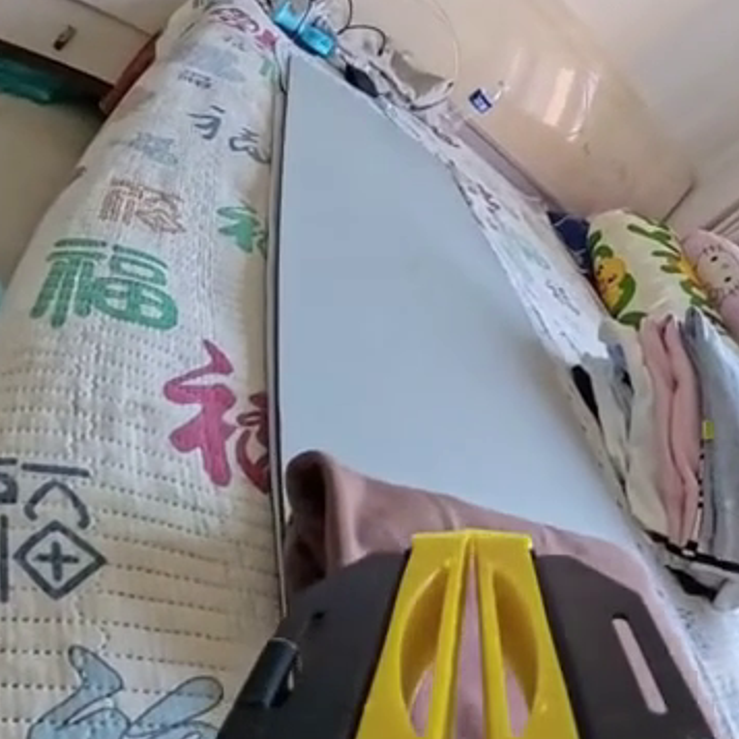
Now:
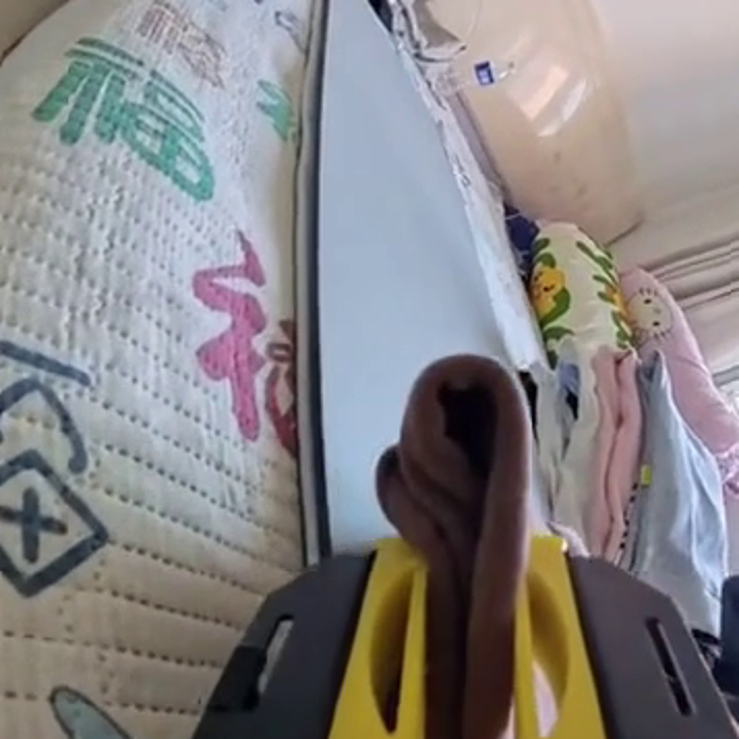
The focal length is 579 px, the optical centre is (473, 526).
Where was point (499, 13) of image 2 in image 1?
[481, 38]
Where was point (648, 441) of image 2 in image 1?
[705, 397]
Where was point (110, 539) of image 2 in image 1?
[107, 562]
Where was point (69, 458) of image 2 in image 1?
[78, 521]
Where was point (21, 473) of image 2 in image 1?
[49, 534]
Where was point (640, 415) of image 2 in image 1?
[692, 373]
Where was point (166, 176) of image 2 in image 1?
[134, 323]
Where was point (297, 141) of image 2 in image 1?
[263, 246]
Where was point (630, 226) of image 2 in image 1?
[684, 191]
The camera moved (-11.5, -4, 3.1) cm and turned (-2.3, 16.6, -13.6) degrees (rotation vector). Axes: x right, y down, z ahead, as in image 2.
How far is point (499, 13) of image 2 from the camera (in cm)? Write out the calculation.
In image 1: (481, 38)
Lens distortion: too large to triangulate
Depth by eye ≈ 150.5 cm
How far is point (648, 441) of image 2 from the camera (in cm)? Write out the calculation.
In image 1: (705, 397)
Lens distortion: too large to triangulate
Depth by eye ≈ 80.5 cm
